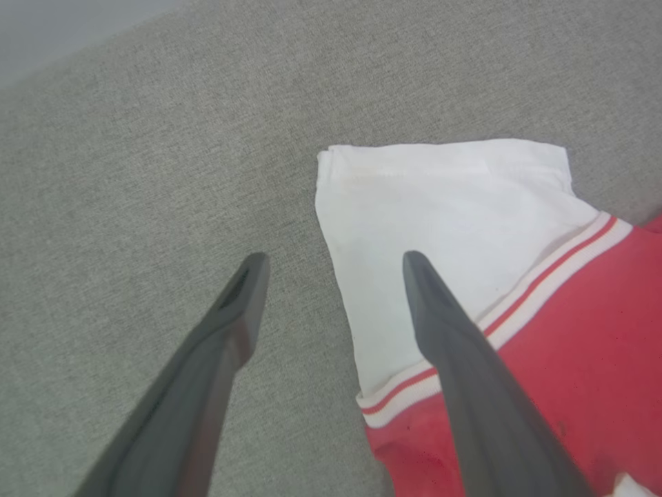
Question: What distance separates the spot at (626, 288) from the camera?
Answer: 17.8 cm

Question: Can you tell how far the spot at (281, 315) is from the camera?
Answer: 17.4 cm

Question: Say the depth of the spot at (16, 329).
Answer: 17.4 cm

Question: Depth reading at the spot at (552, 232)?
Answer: 17.5 cm

